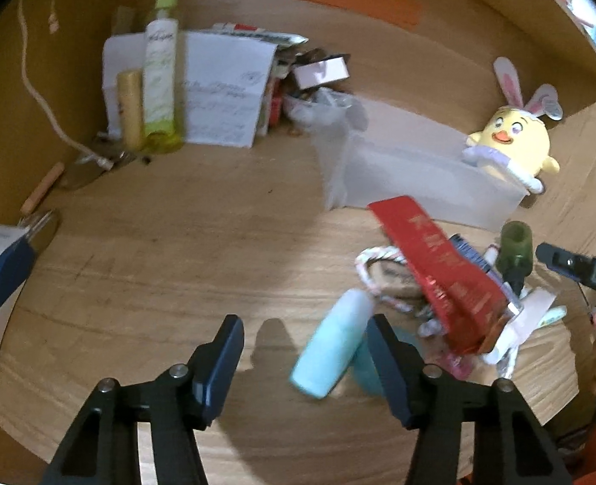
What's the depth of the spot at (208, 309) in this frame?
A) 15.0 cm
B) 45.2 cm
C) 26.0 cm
A) 15.0 cm
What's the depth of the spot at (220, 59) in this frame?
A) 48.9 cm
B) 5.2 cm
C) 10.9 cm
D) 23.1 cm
D) 23.1 cm
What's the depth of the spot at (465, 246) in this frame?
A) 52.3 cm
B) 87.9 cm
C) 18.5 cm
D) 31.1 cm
C) 18.5 cm
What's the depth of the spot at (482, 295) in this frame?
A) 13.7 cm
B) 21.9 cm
A) 13.7 cm
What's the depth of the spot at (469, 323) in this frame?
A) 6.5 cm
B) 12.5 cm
B) 12.5 cm
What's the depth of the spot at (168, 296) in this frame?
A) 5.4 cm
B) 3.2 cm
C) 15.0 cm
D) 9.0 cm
C) 15.0 cm
